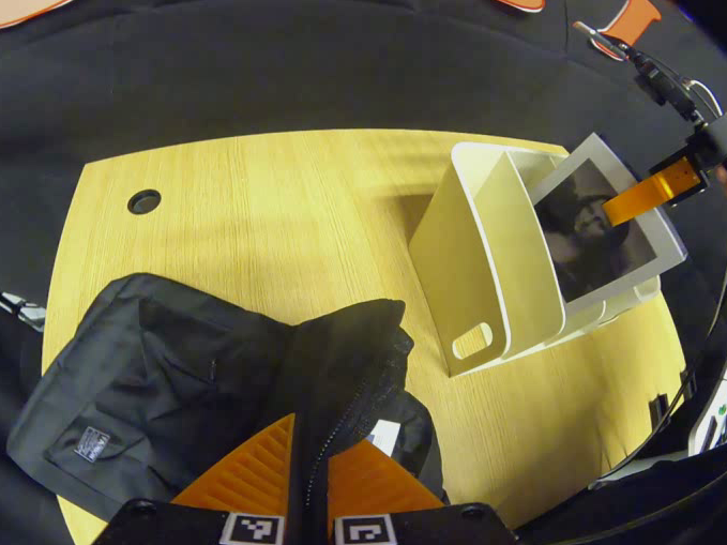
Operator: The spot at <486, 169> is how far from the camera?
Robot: The depth is 430 mm.
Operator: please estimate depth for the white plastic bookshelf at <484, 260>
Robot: Roughly 334 mm.
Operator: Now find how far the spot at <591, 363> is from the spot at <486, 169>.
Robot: About 423 mm apart.
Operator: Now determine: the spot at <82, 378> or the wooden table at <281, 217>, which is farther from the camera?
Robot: It would be the wooden table at <281, 217>.
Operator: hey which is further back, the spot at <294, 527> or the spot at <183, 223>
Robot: Farther: the spot at <183, 223>
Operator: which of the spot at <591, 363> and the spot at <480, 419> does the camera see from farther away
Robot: The spot at <591, 363>, it's more distant.
